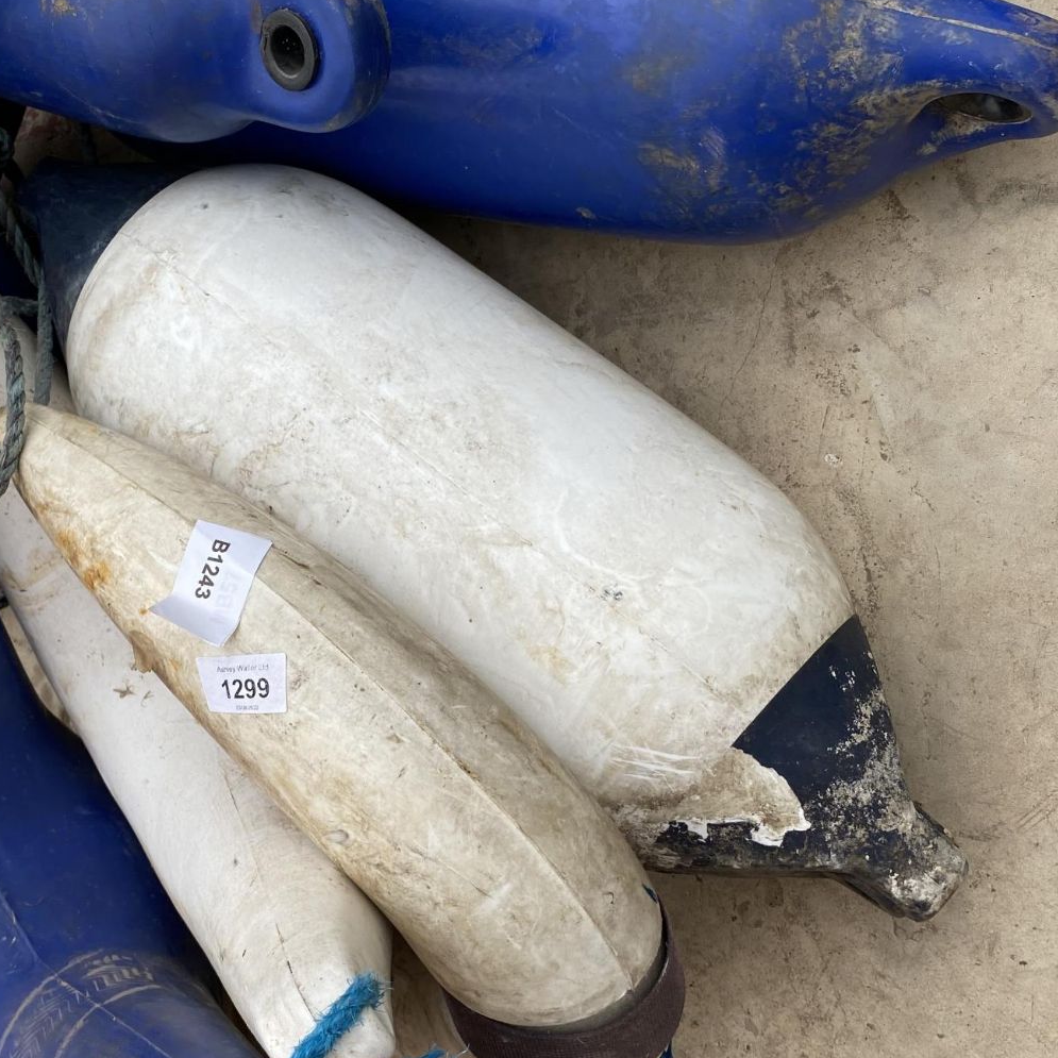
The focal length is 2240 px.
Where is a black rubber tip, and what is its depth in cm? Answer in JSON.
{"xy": [832, 792], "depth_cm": 94.5}
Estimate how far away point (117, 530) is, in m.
0.960
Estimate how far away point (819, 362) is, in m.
1.063
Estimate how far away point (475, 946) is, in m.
0.910
